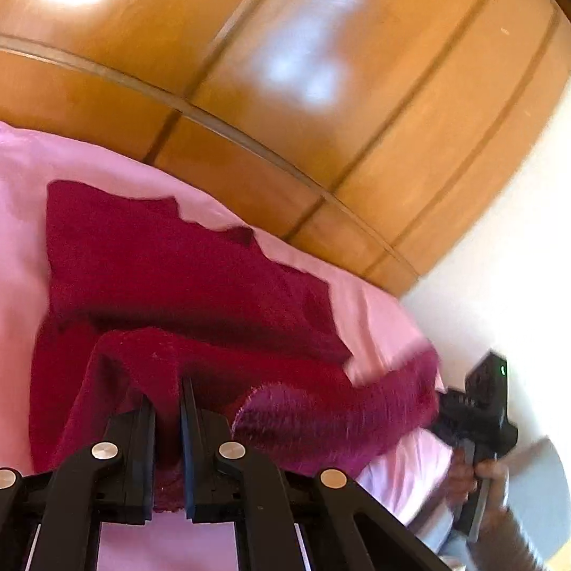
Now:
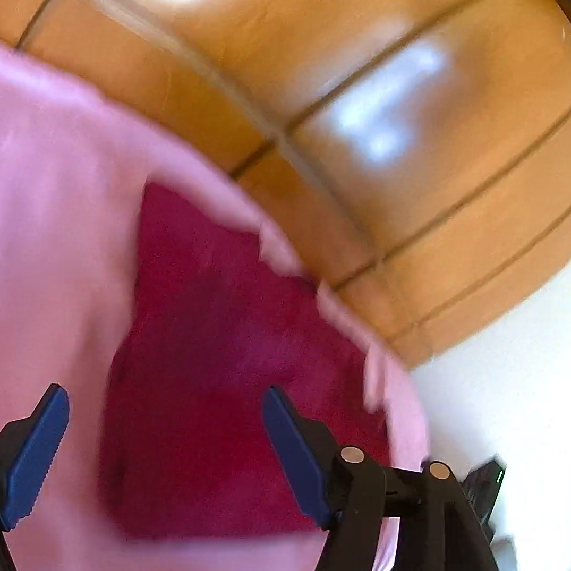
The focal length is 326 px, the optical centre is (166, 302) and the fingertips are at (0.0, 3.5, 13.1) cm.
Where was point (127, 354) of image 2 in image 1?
[48, 331]
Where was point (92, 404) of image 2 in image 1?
[21, 378]
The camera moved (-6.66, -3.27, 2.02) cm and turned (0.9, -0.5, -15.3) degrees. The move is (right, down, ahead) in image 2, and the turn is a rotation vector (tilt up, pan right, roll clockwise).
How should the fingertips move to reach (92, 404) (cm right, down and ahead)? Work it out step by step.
Match in image 1: (21, 378)
Lens distortion: too large to triangulate
Depth by eye: about 19.0 cm
Right of the camera: about -4.6 cm
Down from the camera: about 6.3 cm
From the fingertips = (right, down, depth) - fingertips = (-4.6, 6.3, 19.0) - (0.0, 3.5, 13.1) = (-4.6, 2.8, 5.9) cm
Between the fingers? no
